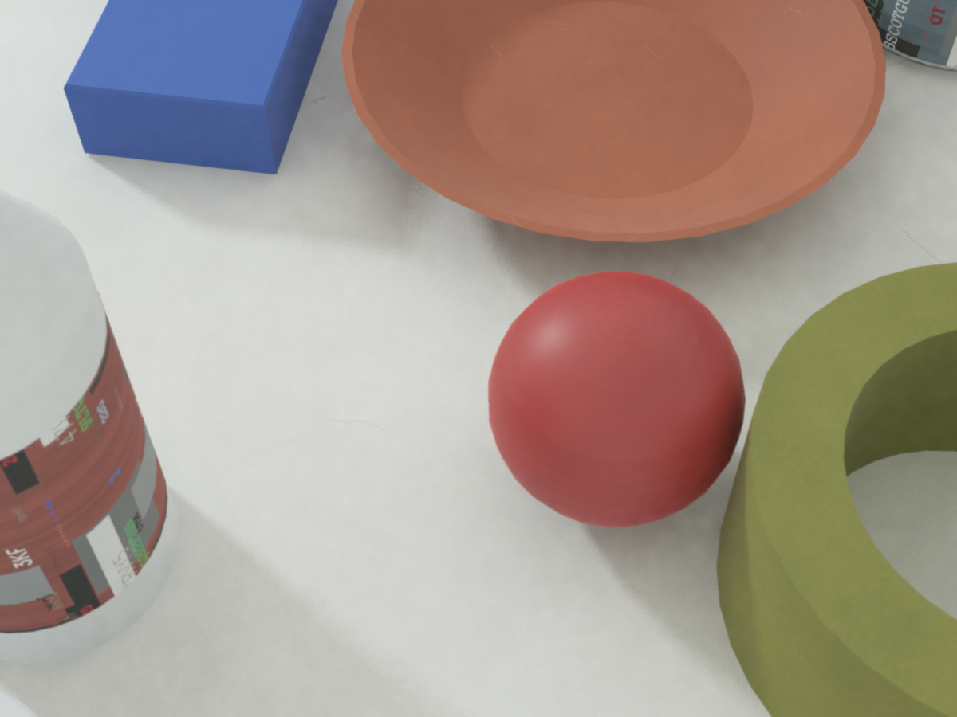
Question: How far back from the lens is the ball at [616, 399]? Use a full sentence.
Answer: The z-distance from the camera to the ball at [616, 399] is 10.6 in.

Question: Say which is nearer to the lens: the spot at [130, 101] or the spot at [682, 518]. Use a full sentence.
Answer: Of the two, the spot at [130, 101] and the spot at [682, 518], the one nearest the camera is the spot at [682, 518].

Question: As seen in the photo, which lies farther from the camera: the spot at [950, 61] or the spot at [659, 221]? Use a full sentence.
Answer: Comparing how far the spot at [950, 61] and the spot at [659, 221] are from the camera, the farther is the spot at [950, 61].

Question: Which is closer to where the photo was taken from, the plate at [617, 106] or the spot at [246, 636]? Use a full sentence.
Answer: Weighing the plate at [617, 106] against the spot at [246, 636] for camera distance, the nearer is the spot at [246, 636].

Question: For the spot at [793, 163] and the spot at [106, 535], which is farther from the camera? Use a full sentence.
Answer: Of the spot at [793, 163] and the spot at [106, 535], the one sitting further away is the spot at [793, 163].

Question: Any idea how far the plate at [617, 106] is from the ball at [616, 399]? Use a full sentence.
Answer: The distance from the plate at [617, 106] to the ball at [616, 399] is 5.8 in.

Question: Find the real distance, not the image one, between the spot at [659, 221] and the spot at [106, 535]. Use a full sentence.
Answer: Measured point to point, the spot at [659, 221] and the spot at [106, 535] are 6.3 in apart.

Question: How much is the distance from the spot at [682, 518] to the spot at [130, 101]? Use a full sentence.
Answer: Taking depth into account, the spot at [682, 518] and the spot at [130, 101] are 7.3 in apart.

